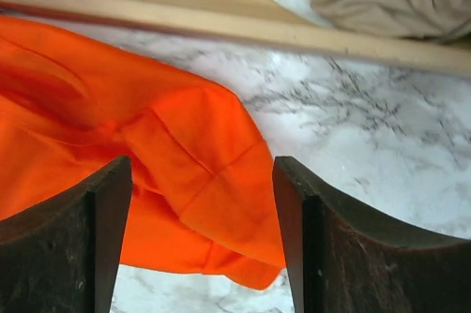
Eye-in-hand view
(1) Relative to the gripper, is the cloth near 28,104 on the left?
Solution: Yes
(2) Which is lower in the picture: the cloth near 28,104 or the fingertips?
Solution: The fingertips.
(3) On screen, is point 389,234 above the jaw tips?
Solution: No.
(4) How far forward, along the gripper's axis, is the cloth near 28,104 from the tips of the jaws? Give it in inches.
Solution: 4.0 in forward.
